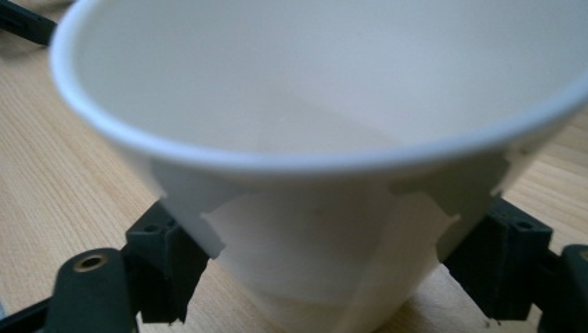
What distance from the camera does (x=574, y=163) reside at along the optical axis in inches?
5.49

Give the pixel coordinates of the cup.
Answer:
(312, 139)

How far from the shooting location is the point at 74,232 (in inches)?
5.66

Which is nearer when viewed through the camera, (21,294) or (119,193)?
(21,294)

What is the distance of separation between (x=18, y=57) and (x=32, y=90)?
0.067m

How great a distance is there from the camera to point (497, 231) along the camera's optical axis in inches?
2.65

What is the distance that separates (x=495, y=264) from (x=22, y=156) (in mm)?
240

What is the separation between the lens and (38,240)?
0.469 feet

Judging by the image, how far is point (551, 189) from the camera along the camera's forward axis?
0.132 meters

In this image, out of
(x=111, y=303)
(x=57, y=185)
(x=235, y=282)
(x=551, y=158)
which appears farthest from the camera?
(x=57, y=185)

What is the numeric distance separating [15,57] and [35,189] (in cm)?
17.9

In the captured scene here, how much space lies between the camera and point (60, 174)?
0.169 m

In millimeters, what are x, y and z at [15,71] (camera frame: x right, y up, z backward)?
(-229, 78, -248)

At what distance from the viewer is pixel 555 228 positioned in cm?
12.1

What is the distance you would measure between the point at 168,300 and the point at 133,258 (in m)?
0.013

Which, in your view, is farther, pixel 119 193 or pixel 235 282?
pixel 119 193

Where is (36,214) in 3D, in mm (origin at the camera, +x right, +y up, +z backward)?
(-131, -25, -153)

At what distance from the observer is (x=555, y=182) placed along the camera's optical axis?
134 mm
